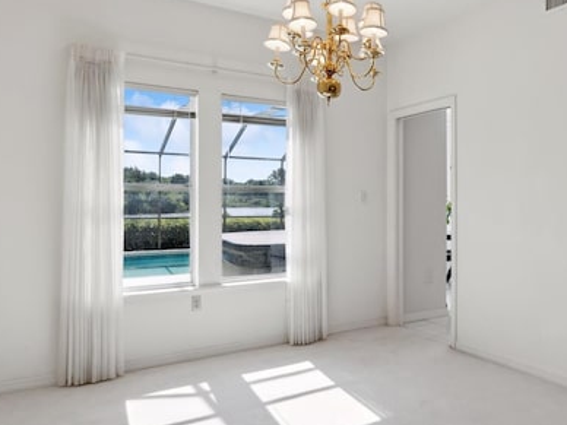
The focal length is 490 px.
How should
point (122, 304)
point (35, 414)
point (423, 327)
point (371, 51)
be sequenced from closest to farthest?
1. point (371, 51)
2. point (35, 414)
3. point (122, 304)
4. point (423, 327)

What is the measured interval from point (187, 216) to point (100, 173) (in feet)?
2.69

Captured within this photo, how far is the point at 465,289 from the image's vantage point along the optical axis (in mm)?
4145

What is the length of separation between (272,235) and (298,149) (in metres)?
0.86

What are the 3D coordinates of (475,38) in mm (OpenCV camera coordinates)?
(1639, -1487, 4000)

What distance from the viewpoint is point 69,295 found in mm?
3746

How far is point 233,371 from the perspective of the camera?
387 centimetres

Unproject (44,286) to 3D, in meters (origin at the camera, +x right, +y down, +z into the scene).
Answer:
(-1.67, 0.53, 3.78)

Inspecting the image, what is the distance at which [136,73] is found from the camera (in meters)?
4.07

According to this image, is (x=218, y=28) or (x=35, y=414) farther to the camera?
(x=218, y=28)

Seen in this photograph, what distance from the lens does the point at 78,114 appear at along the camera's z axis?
3765mm

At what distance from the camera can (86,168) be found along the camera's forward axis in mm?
3788

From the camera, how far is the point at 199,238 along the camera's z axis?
429 cm

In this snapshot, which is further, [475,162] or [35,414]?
[475,162]

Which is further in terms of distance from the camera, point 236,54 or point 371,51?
point 236,54

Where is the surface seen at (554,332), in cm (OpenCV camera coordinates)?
(198, 88, 336)

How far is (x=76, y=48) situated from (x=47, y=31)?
0.23m

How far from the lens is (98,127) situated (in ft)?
12.5

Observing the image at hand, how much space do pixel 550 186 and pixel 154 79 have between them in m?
3.19

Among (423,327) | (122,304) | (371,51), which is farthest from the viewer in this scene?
(423,327)

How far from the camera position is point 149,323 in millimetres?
4101

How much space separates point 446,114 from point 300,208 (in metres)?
2.33

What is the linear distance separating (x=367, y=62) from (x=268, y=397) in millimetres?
3385
